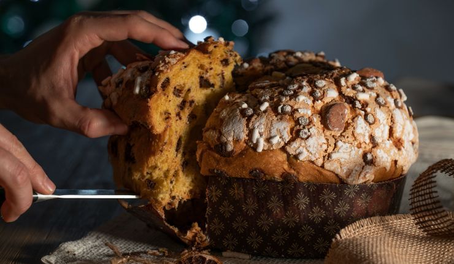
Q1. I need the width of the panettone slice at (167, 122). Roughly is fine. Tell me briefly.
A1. 3 in or so.

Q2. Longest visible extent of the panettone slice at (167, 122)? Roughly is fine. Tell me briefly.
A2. It measures roughly 5 in.

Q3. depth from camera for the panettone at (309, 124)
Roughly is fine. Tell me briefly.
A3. That's 26 in.

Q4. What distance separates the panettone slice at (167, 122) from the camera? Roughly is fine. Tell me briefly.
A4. Roughly 27 in.

